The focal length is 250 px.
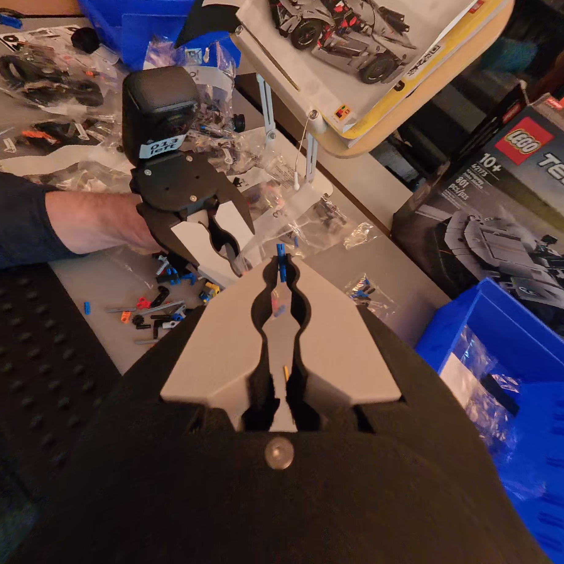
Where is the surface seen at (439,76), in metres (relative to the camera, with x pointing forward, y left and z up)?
(0.279, -0.178, 0.232)

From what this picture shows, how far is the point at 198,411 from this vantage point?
6.0 cm

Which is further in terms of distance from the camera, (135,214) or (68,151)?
(68,151)

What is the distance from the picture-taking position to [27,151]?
37.6 cm

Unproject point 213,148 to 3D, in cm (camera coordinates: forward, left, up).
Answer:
(46.2, 12.8, 24.9)

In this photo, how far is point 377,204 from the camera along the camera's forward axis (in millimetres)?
550

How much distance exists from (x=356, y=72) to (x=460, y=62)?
11.1cm

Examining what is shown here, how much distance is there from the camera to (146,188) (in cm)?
21.3

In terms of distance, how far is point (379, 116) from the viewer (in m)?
0.292

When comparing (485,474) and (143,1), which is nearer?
(485,474)

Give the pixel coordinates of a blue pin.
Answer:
(281, 261)

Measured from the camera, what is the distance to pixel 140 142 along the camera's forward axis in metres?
0.184

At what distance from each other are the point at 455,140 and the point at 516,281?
979 millimetres

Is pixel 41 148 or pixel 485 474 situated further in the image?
pixel 41 148

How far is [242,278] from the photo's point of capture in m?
0.110

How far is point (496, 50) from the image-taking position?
1.267 metres

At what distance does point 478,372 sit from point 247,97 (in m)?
0.755

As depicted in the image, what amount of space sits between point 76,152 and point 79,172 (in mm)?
40
